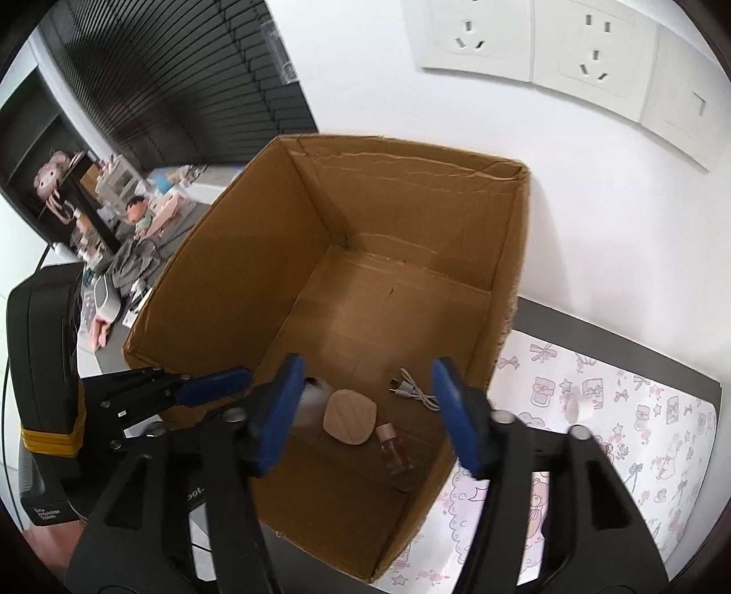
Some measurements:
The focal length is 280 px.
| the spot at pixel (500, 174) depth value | 8.0 in. |
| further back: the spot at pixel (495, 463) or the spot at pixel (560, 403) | The spot at pixel (560, 403). |
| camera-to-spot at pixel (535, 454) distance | 2.4 in. |
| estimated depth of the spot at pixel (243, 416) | 3.0 in. |
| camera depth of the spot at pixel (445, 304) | 14.4 in. |
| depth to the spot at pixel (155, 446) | 2.2 in. |
